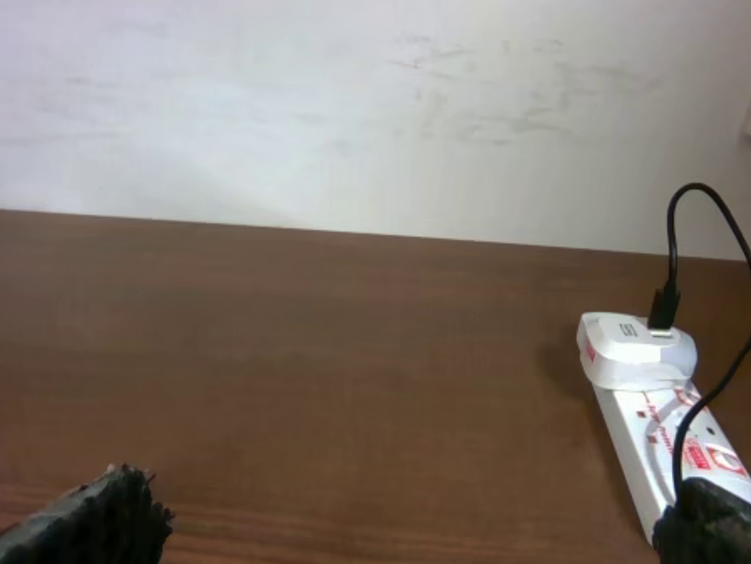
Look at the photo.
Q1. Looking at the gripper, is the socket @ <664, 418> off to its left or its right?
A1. The socket @ <664, 418>? right.

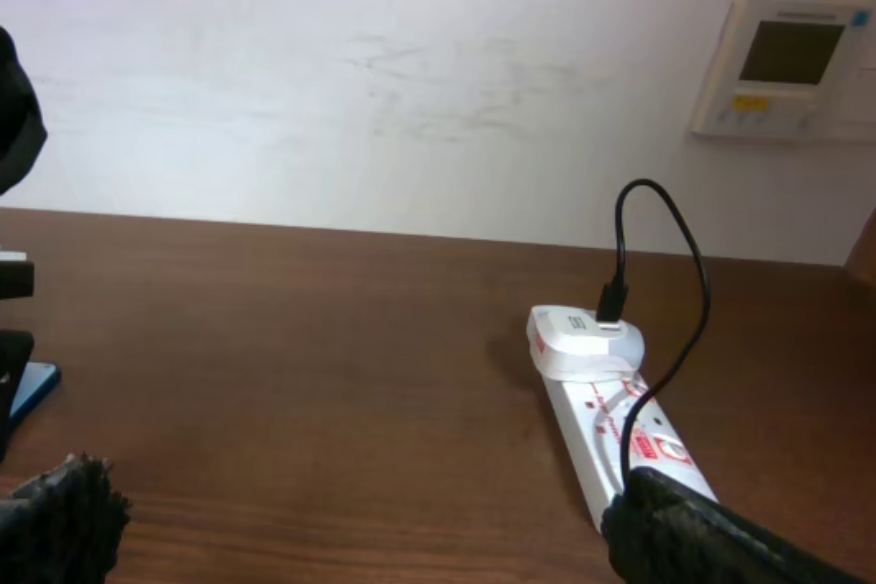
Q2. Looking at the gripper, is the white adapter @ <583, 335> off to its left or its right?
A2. The white adapter @ <583, 335>? right.

